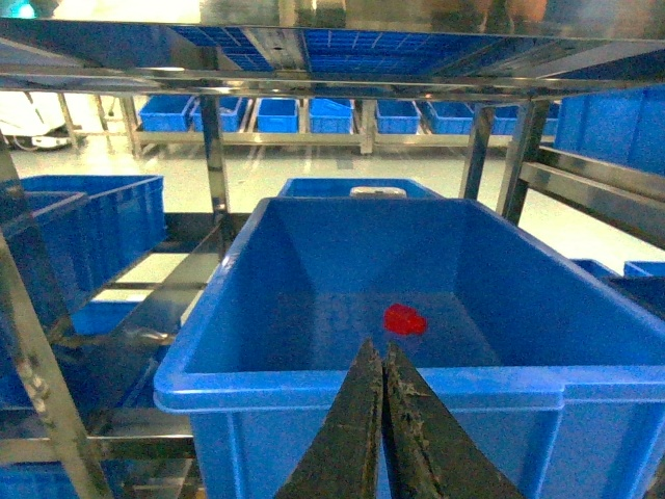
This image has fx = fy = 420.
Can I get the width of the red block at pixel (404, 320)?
6.4 centimeters
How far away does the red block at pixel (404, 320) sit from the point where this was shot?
60.8 centimeters
